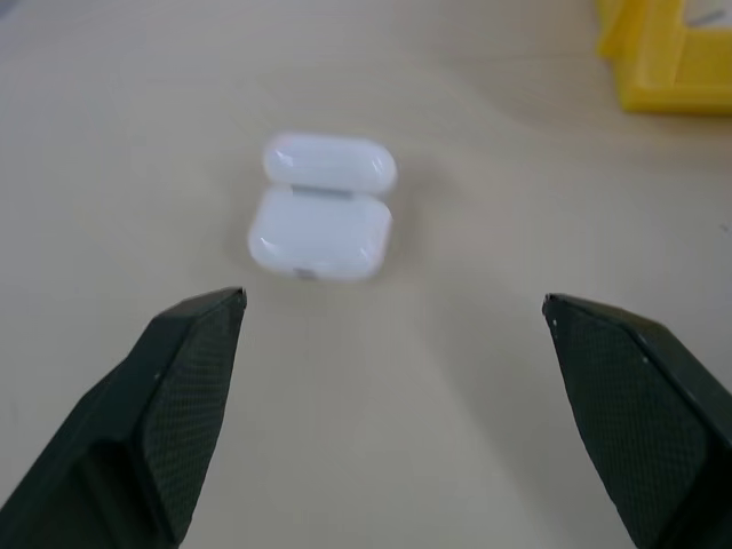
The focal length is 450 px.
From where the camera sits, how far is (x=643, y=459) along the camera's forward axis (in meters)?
0.067

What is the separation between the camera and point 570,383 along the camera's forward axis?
9.0 centimetres

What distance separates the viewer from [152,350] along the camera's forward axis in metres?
0.066

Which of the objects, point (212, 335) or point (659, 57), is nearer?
point (212, 335)

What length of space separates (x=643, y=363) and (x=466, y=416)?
0.061 meters

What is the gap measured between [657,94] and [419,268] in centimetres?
12.5

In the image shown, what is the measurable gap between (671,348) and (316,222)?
125mm

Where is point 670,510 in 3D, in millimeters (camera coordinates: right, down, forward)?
(42, 32, 62)

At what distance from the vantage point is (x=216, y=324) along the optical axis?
0.273ft

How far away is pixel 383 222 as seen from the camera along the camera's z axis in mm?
170

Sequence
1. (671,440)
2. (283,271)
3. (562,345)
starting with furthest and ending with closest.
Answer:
(283,271) → (562,345) → (671,440)

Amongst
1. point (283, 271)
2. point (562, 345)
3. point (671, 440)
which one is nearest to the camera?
point (671, 440)

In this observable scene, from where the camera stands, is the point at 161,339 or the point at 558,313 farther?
the point at 558,313

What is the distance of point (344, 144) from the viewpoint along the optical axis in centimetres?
17.4

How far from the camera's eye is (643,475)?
0.067m

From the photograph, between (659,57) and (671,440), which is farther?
(659,57)

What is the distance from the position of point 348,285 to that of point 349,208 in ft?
0.099

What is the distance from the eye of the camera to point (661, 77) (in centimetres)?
17.8

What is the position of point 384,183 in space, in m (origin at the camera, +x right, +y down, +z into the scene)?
(0.007, -0.036, 0.173)

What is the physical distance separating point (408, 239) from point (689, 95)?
13.0cm

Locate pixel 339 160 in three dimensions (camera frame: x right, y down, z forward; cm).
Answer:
(-1.1, -4.5, 17.4)

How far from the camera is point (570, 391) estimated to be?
0.090m

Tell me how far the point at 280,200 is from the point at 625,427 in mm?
141
